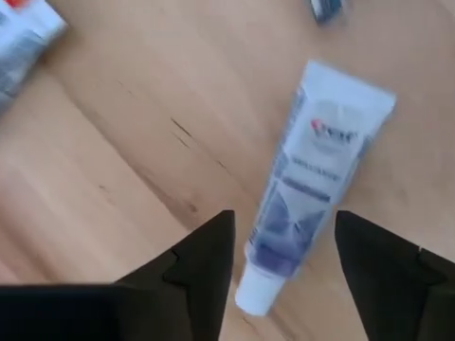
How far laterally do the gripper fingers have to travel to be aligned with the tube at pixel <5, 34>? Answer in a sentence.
Laterally, the tube at pixel <5, 34> lies away from the gripper tips by 119 millimetres to the left.
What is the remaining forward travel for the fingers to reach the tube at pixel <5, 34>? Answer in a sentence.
Counting only the direction the gripper points, the tube at pixel <5, 34> is ahead of the jaw tips by 45 millimetres.
